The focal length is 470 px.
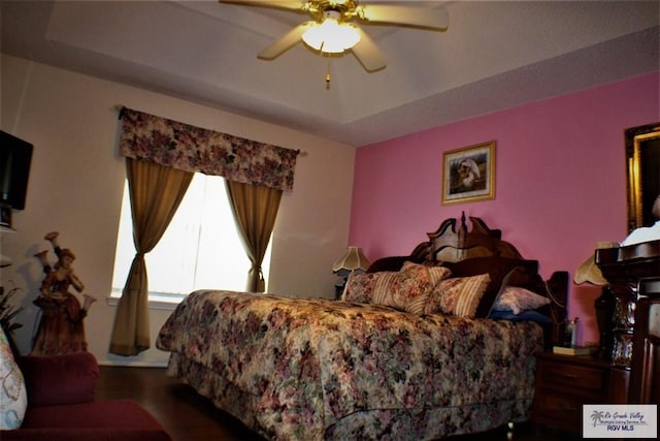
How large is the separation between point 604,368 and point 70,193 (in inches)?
165

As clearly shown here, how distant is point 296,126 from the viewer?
514 centimetres

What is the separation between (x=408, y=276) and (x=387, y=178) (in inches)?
75.4

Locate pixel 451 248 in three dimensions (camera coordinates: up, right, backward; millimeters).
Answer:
(-249, 1085, -4191)

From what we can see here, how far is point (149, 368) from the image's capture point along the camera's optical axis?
4.25 metres

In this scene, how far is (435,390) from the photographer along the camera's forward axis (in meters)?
2.45

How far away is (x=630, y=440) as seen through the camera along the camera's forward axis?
75 centimetres

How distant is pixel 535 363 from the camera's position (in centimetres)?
302

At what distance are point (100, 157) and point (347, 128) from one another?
2433 mm

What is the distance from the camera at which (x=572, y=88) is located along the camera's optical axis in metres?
3.60

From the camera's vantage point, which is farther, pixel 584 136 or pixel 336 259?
pixel 336 259

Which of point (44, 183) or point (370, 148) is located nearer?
point (44, 183)

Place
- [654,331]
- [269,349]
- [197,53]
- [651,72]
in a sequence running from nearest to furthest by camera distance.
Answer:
[654,331] < [269,349] < [651,72] < [197,53]

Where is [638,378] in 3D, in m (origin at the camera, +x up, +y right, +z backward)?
(-0.26, 0.51, -0.77)

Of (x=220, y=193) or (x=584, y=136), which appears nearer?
(x=584, y=136)

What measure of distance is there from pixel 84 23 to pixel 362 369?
3247 mm

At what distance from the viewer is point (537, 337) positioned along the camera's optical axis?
10.2ft

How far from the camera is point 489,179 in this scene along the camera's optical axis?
4.16 m

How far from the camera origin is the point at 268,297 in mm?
2941

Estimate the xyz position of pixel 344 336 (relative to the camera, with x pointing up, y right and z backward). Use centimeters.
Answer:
(-55, 7, -224)

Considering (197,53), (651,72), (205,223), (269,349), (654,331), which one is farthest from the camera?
(205,223)

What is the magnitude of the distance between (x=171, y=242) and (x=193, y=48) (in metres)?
1.82

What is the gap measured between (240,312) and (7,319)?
1904mm
